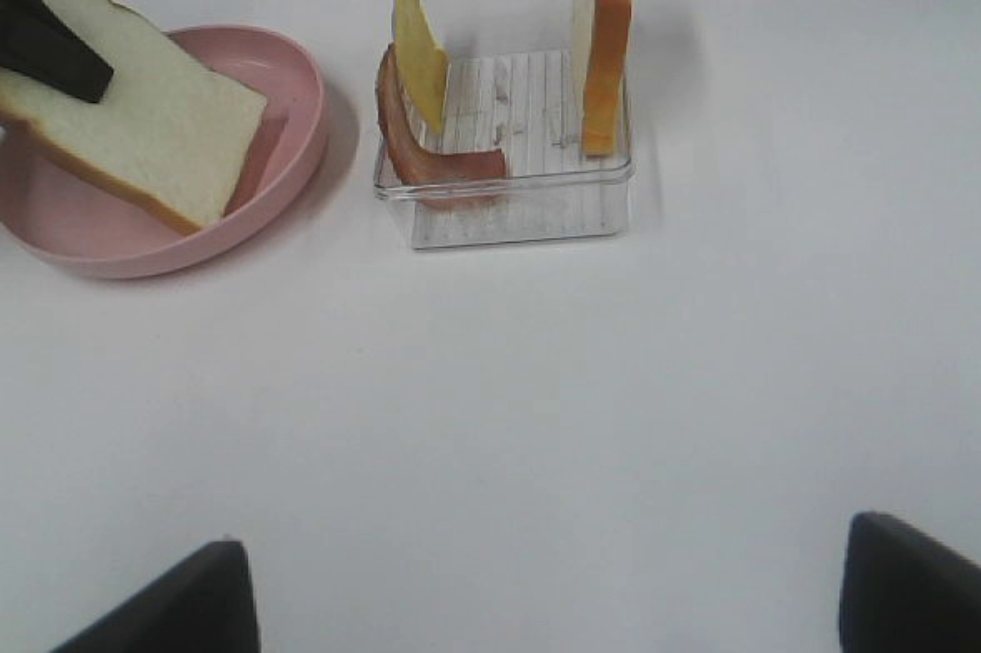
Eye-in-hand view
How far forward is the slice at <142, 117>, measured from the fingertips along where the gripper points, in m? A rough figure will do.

Approximately 0.38 metres.

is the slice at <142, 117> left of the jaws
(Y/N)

Y

